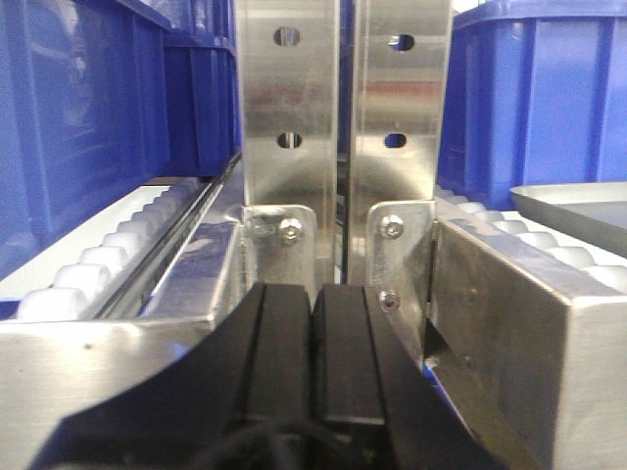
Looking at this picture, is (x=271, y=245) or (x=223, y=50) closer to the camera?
(x=271, y=245)

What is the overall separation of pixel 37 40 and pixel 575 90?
1.297 ft

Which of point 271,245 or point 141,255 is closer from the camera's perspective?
point 271,245

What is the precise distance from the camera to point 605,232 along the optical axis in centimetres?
33.3

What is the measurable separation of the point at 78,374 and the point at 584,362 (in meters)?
0.143

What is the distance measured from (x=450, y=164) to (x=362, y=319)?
16.17 inches

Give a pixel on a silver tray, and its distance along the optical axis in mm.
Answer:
[578,201], 421 mm

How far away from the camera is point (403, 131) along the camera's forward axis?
0.235 meters

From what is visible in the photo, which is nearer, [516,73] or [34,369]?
[34,369]

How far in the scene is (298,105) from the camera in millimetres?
224

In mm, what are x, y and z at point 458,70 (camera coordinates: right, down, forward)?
(142, -130, 442)

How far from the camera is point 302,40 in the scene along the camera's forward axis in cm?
21.7

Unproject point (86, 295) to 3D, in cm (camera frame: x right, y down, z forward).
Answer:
(-12.8, 4.9, 29.0)

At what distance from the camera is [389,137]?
238 mm

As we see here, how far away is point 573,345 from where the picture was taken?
0.478 ft

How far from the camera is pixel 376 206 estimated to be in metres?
0.235

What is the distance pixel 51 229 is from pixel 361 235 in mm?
180

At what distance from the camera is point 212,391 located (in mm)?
66
